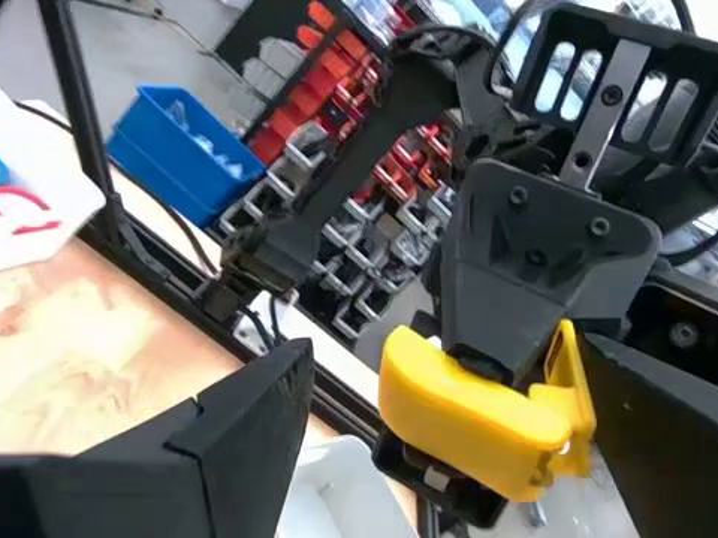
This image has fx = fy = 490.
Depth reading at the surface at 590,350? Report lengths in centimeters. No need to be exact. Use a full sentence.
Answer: The image puts the surface at 590,350 at a depth of 10 centimeters.
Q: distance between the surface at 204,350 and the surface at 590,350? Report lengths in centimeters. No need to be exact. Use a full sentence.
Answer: distance from the surface at 204,350 to the surface at 590,350 is roughly 53 centimeters
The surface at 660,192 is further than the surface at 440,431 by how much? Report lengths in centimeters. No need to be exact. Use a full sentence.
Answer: The camera's distance to the surface at 660,192 is greater than its distance to the surface at 440,431 by 11 centimeters.
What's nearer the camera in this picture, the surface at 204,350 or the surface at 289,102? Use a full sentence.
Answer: Comparing the surface at 204,350 with the surface at 289,102, the nearer to the camera is the surface at 204,350.
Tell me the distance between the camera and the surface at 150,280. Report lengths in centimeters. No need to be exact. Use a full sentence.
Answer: From where the picture was taken, the surface at 150,280 is about 57 centimeters away.
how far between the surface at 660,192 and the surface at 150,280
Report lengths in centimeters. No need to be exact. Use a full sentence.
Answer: Going straight from the surface at 660,192 to the surface at 150,280 covers 52 centimeters.
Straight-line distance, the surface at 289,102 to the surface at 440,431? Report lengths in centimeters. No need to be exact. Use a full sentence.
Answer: In the real scene, the surface at 289,102 and the surface at 440,431 are separated by 263 centimeters, point to point.
